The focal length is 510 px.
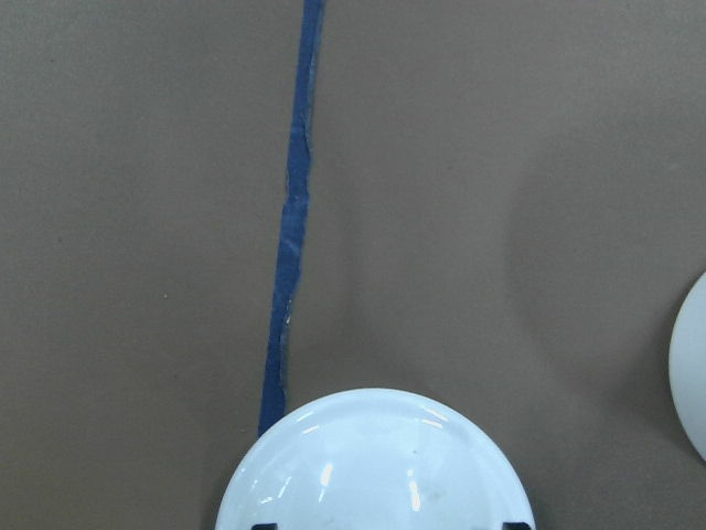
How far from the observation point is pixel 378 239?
192 mm

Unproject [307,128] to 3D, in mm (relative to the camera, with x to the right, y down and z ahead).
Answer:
(-18, -53, 194)

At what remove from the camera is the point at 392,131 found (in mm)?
194

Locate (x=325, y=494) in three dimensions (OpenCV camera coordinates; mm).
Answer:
(-10, 79, 178)

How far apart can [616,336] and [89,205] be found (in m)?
0.202

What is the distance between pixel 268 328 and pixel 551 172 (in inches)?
4.75

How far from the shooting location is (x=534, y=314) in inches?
7.47

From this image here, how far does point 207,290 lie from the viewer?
191 mm

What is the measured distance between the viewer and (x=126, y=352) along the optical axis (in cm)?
18.9

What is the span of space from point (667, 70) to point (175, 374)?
218mm

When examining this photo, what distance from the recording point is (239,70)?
0.196 m

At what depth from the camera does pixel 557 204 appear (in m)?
0.192

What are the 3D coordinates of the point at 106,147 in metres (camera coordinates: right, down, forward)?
(-0.094, -0.046, 0.195)

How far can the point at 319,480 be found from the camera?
17.8 cm

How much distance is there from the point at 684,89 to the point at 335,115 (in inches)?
5.25

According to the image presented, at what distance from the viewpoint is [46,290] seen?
0.191 metres

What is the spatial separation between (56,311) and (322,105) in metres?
0.126

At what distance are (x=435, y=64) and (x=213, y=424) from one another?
0.519 feet
